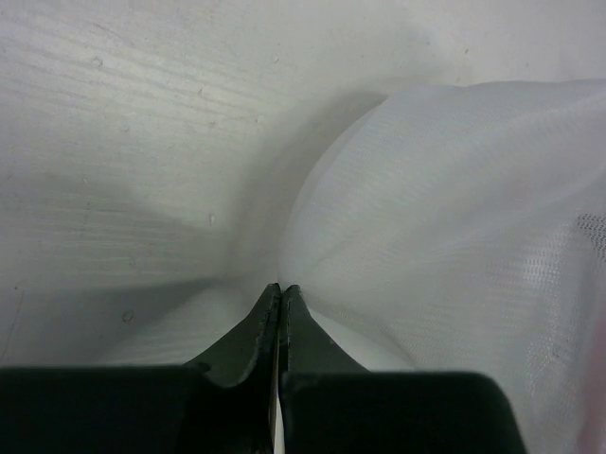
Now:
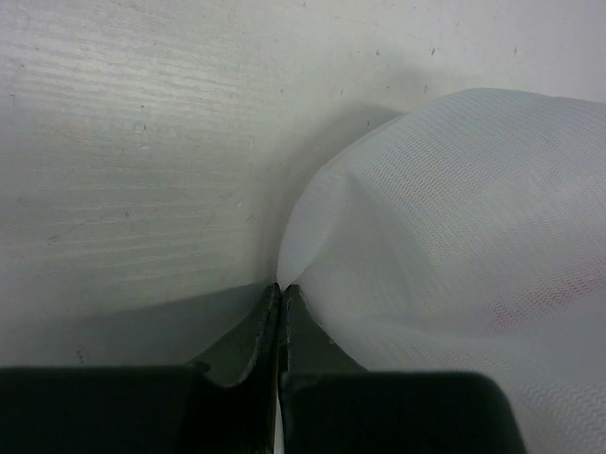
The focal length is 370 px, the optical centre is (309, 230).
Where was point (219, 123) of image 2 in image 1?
[321, 69]
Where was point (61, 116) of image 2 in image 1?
[233, 39]
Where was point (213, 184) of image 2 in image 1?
[310, 114]
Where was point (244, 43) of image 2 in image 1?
[345, 15]
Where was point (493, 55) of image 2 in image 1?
[510, 66]
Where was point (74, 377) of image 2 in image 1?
on the gripper
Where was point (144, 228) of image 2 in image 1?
[265, 133]
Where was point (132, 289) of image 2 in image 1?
[249, 178]
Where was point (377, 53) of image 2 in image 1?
[427, 44]
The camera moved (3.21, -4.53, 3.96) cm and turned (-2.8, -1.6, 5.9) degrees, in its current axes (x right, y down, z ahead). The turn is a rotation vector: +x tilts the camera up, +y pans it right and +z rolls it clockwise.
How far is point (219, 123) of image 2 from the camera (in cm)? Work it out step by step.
Same point in image 1: (321, 69)
Lens distortion: small
Without the rotation = (321, 69) rotated by (2.8, 1.6, -5.9) degrees = (314, 46)
Shift in x = 314 - 219 = 95 px
Pixels from centre = 314 - 309 = 5 px
Depth = (focal length * move right - pixels from centre * move ahead) / shift = (370 * 3.21 - 5 * 3.96) / 95 = (1187.7 - 19.8) / 95 = 1167.9 / 95 = 12.3 cm
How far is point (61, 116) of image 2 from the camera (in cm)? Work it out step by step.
Same point in image 1: (233, 39)
Lens distortion: small
Without the rotation = (233, 39) rotated by (2.8, 1.6, -5.9) degrees = (221, 25)
Shift in x = 221 - 61 = 160 px
Pixels from centre = 221 - 309 = -88 px
Depth = (focal length * move right - pixels from centre * move ahead) / shift = (370 * 3.21 - (-88) * 3.96) / 160 = (1187.7 - (-348.48)) / 160 = 1536.18 / 160 = 9.6 cm
